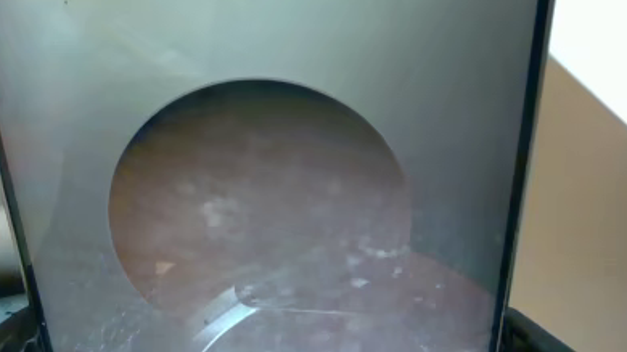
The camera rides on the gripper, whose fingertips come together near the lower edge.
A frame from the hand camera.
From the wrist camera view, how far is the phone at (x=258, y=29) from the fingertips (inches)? approx. 2.2 in
